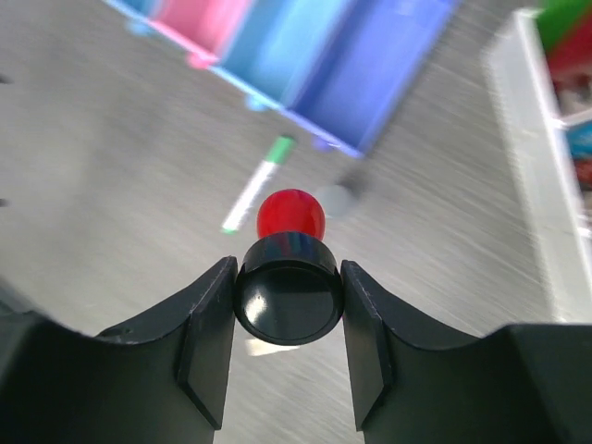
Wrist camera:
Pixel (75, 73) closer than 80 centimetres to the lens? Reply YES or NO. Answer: YES
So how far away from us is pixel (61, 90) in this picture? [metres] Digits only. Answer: 0.438
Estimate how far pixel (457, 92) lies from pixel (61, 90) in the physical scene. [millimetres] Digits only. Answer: 452
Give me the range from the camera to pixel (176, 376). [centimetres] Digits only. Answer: 6.9
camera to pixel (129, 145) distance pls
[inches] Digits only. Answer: 16.7
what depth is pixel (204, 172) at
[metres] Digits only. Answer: 0.408
